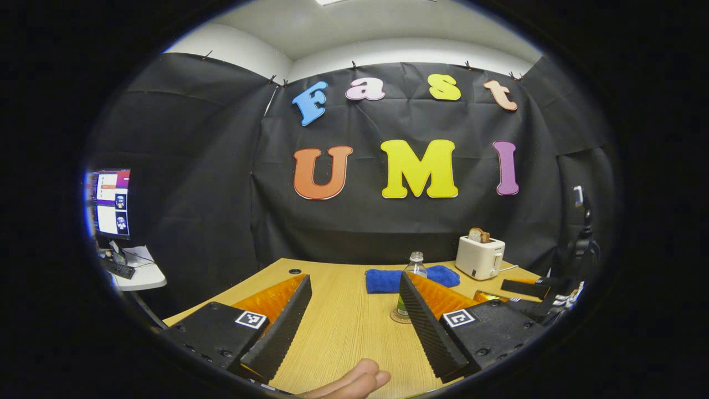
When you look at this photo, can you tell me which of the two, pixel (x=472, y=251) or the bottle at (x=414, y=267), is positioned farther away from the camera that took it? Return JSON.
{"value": "pixel (x=472, y=251)"}

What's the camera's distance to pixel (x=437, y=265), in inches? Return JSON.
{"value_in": 24.7}

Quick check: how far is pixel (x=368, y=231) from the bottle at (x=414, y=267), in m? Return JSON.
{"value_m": 0.387}

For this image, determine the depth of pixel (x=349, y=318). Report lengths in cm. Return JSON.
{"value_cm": 34.1}

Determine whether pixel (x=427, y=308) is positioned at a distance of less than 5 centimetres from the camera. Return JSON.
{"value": false}

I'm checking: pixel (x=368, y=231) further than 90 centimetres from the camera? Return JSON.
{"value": false}

